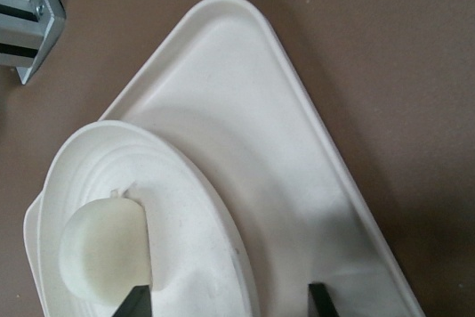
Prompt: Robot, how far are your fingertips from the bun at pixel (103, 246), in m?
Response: 0.079 metres

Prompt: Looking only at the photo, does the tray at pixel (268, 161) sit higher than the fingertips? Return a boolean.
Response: true

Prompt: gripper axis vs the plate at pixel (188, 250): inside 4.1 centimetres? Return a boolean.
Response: true

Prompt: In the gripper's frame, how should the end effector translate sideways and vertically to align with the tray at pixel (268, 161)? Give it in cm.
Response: right by 1.8 centimetres / up by 6.4 centimetres

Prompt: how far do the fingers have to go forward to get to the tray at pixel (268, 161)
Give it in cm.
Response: 0.6 centimetres

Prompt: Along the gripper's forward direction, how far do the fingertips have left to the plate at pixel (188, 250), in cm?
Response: 4.0 centimetres

